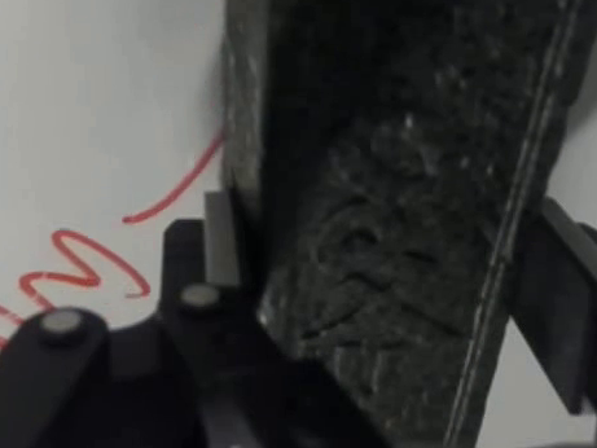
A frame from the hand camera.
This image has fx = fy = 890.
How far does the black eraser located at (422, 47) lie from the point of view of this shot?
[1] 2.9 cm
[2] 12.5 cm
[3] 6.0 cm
[2]
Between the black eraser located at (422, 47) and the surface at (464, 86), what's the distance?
1.0 cm.
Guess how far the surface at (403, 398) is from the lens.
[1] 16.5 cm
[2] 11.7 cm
[1]
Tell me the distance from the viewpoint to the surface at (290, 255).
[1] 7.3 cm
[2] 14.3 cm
[2]
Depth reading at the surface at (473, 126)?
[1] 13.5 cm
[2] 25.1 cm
[1]
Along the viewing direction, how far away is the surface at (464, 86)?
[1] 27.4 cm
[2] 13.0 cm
[2]
